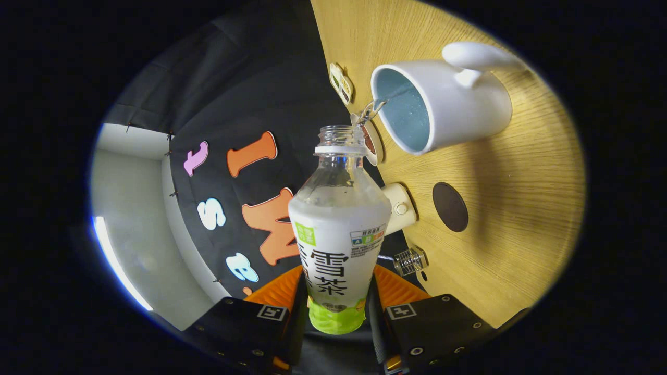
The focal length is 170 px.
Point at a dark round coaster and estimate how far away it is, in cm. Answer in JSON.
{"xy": [448, 201], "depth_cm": 22.5}
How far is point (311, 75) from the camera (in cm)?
64.4
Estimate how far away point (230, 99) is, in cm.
69.7
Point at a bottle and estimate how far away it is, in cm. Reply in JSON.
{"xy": [339, 209], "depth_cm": 7.7}
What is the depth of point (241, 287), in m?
0.78
